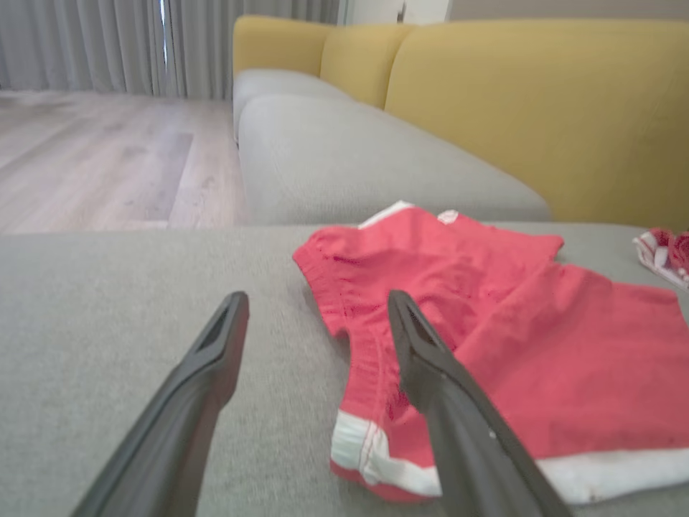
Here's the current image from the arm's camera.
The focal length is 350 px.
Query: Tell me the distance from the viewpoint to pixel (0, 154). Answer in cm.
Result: 141
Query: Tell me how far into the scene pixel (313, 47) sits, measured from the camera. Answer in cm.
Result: 246
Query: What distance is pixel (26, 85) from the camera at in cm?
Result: 271
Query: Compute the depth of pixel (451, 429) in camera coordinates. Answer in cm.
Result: 7
